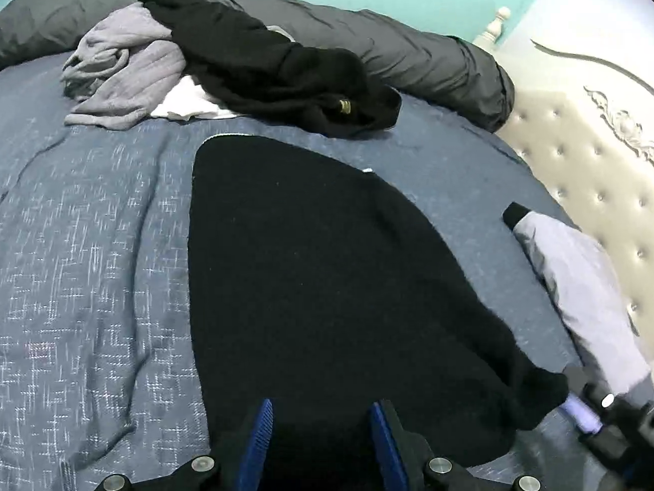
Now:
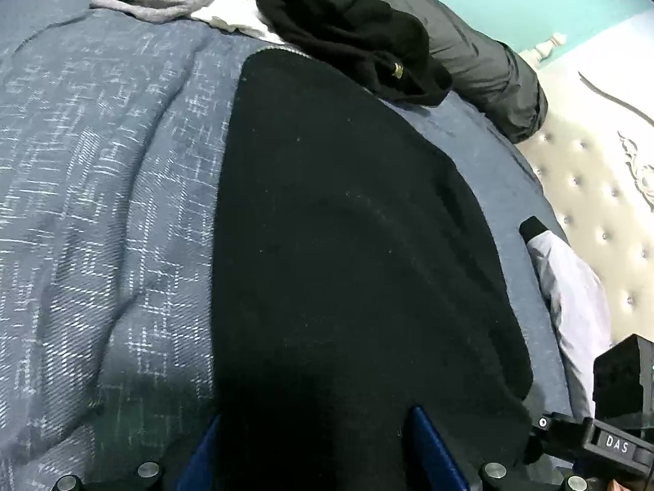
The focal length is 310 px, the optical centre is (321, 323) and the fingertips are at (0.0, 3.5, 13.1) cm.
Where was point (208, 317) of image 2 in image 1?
[198, 360]
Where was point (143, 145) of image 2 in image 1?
[133, 251]
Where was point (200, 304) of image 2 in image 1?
[190, 353]
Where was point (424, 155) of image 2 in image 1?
[354, 189]
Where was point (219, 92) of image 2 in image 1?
[183, 188]
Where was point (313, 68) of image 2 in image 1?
[250, 143]
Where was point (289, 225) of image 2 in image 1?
[241, 289]
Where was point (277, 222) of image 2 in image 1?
[233, 288]
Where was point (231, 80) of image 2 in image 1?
[190, 174]
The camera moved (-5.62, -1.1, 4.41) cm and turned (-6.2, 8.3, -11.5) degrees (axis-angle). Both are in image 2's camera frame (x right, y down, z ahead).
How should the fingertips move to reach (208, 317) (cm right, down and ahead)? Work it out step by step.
Match in image 1: (198, 360)
Lens distortion: too large to triangulate
Depth ≈ 12.2 cm
Right of the camera ≈ -4.7 cm
Down from the camera ≈ -0.3 cm
Offset = (right, down, depth) − fingertips = (-4.7, -0.3, 12.2) − (0.0, 3.5, 13.1) = (-4.7, -3.8, -0.9) cm
Between the fingers? no
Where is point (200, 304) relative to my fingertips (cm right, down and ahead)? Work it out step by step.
Match in image 1: (190, 353)
Lens distortion: too large to triangulate
Depth ≈ 12.1 cm
Right of the camera ≈ -5.0 cm
Down from the camera ≈ -0.8 cm
Offset = (right, down, depth) − fingertips = (-5.0, -0.8, 12.1) − (0.0, 3.5, 13.1) = (-5.0, -4.3, -1.0) cm
Between the fingers? no
